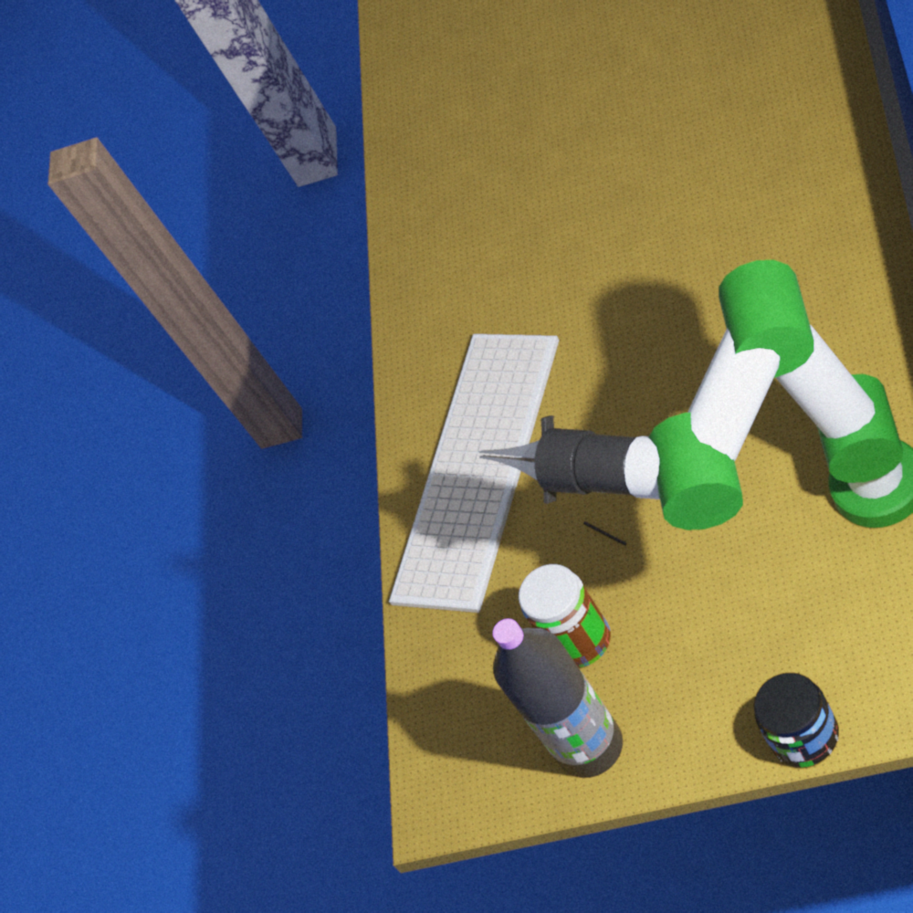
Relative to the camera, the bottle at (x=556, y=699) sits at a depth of 8 feet.
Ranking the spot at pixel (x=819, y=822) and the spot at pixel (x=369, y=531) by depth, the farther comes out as the spot at pixel (x=369, y=531).
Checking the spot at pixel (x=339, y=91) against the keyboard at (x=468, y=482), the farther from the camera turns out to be the spot at pixel (x=339, y=91).
